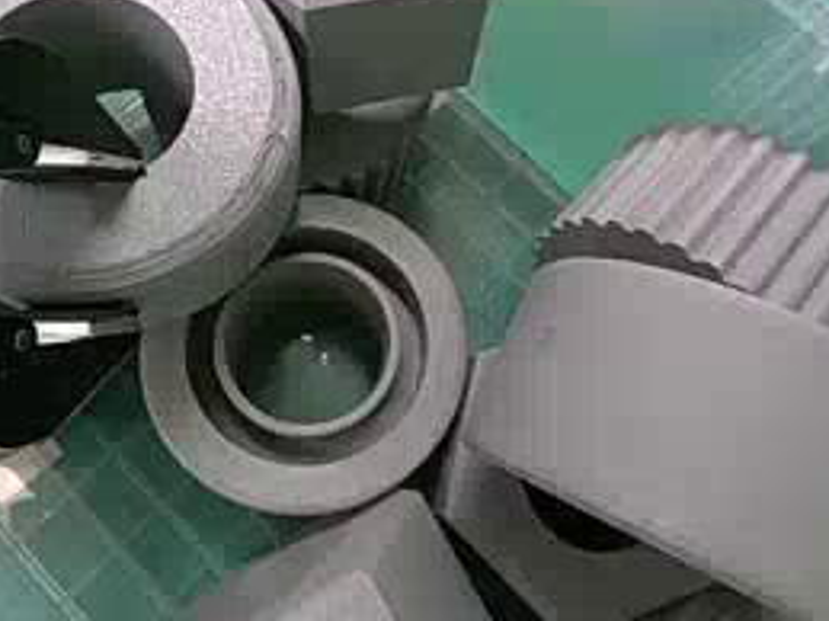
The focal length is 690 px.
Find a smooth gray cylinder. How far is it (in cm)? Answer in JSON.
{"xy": [692, 411], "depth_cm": 12.6}
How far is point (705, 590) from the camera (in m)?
0.192
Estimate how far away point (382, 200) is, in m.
0.265
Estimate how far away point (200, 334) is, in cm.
20.9
